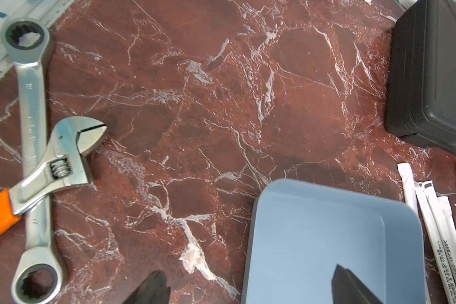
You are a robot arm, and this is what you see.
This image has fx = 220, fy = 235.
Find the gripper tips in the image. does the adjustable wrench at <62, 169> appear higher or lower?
Higher.
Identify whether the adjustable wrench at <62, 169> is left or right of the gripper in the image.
Left.
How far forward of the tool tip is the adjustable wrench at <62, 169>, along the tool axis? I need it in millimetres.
94 mm.
